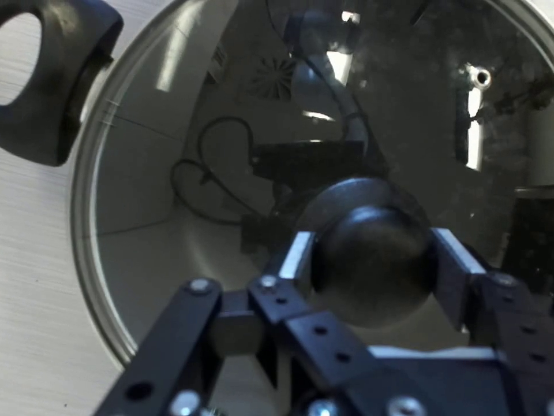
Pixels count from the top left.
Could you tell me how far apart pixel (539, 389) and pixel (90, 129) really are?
~7.6 in

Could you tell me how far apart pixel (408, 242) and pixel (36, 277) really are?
~11.4 in

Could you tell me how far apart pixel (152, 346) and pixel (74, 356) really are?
~11.2 in

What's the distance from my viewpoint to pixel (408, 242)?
~6.0 in

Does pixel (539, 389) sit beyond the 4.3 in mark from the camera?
nope

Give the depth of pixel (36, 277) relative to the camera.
~12.8 in

